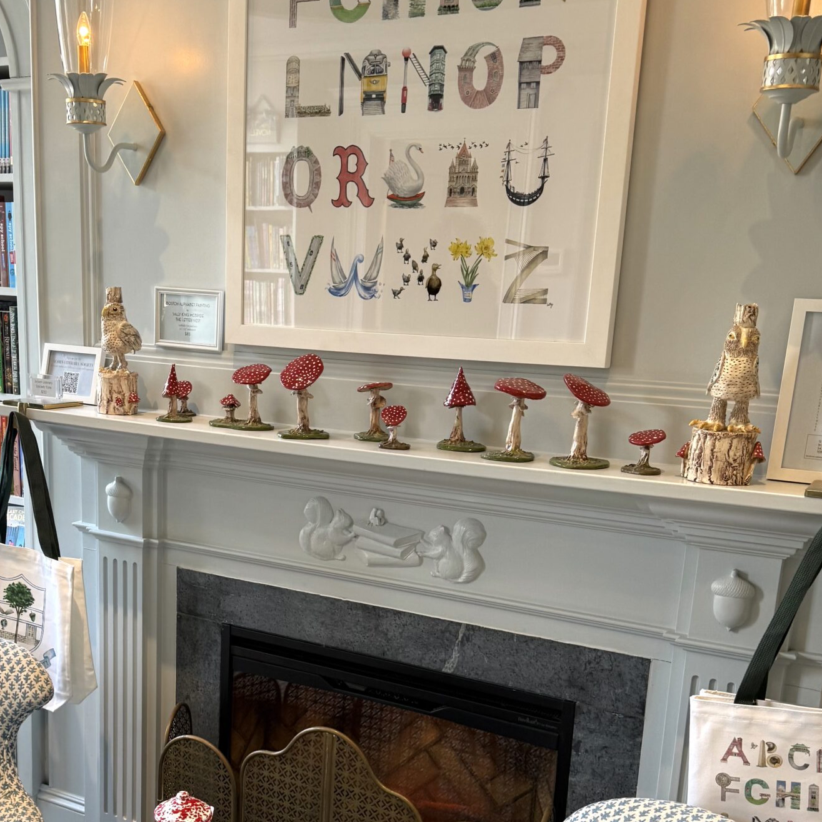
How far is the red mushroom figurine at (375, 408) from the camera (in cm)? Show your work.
Opposite edges: (375, 381), (370, 442)
Physical size ≈ 12.9 cm
Size in the image = √((375 − 370)² + (442 − 381)²) = 61 px
Focal length ≈ 1090 px
Depth = focal length × physical size / size in the image = 1090 × 12.9 / 61 = 230.5 cm
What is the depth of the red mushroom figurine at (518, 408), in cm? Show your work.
Opposite edges: (521, 377), (510, 462)
Physical size ≈ 16.4 cm
Size in the image = √((521 − 510)² + (462 − 377)²) = 86 px
Depth = focal length × physical size / size in the image = 1090 × 16.4 / 86 = 207.9 cm
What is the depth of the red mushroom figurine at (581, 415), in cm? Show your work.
Opposite edges: (580, 377), (566, 469)
Physical size ≈ 17.4 cm
Size in the image = √((580 − 566)² + (469 − 377)²) = 93 px
Depth = focal length × physical size / size in the image = 1090 × 17.4 / 93 = 203.9 cm
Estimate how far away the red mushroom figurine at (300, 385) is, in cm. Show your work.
Opposite edges: (305, 353), (304, 440)
Physical size ≈ 18.2 cm
Size in the image = √((305 − 304)² + (440 − 353)²) = 87 px
Depth = focal length × physical size / size in the image = 1090 × 18.2 / 87 = 228.0 cm
